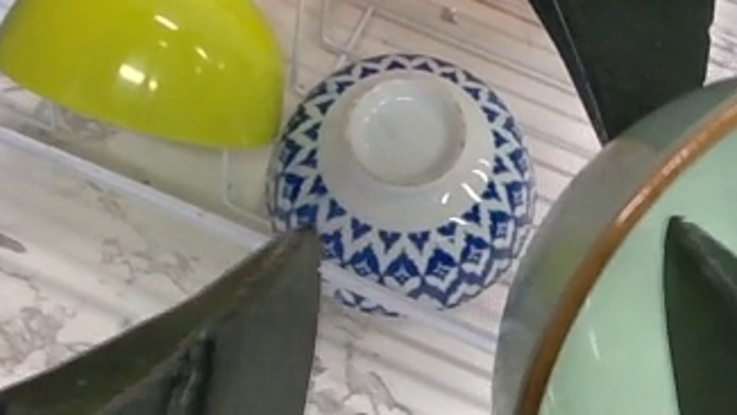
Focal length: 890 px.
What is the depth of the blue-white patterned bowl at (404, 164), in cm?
36.1
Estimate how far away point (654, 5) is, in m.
0.20
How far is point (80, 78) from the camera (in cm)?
30.5
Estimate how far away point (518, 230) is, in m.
0.37
